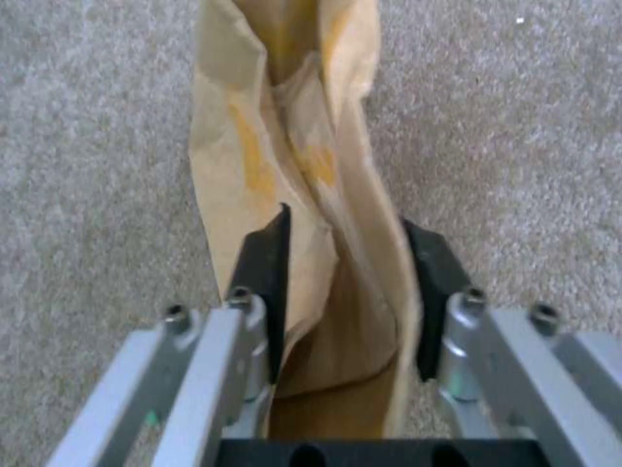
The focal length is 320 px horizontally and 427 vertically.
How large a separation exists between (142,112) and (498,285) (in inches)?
8.78

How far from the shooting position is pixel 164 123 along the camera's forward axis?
0.20 meters

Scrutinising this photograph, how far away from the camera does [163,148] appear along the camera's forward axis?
19.5cm

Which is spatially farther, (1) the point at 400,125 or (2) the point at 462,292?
(1) the point at 400,125

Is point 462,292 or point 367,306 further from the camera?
point 367,306

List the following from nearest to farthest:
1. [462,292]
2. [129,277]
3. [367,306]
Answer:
1. [462,292]
2. [367,306]
3. [129,277]

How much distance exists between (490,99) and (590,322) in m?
0.10

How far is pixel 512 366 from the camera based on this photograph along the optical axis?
0.06m

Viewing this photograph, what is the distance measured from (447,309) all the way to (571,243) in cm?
12.6

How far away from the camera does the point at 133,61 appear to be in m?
0.21

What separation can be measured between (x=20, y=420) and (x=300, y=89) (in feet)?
0.65

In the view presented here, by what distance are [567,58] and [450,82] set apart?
0.07 m

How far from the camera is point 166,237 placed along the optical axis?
181mm

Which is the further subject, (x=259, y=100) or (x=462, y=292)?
(x=259, y=100)

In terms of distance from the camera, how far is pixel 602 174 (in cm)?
17.0

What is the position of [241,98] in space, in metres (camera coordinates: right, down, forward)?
(-0.036, -0.053, 0.162)

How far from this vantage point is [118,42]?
21.8 cm

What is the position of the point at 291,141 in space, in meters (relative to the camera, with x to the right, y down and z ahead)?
(-0.011, -0.037, 0.167)

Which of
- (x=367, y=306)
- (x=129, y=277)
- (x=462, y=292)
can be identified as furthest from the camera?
(x=129, y=277)

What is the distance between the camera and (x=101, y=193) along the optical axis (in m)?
0.19

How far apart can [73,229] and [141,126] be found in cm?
6.1

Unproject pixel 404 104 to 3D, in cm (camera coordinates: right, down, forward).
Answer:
(5.5, -5.9, 18.9)

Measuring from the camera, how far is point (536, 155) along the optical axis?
17.5cm
